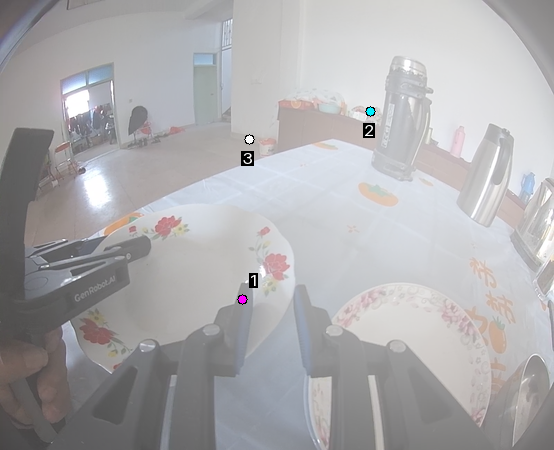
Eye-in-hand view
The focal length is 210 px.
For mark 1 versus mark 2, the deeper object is mark 2.
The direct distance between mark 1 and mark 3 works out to 389.2 centimeters.
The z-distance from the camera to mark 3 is 353.7 centimeters.
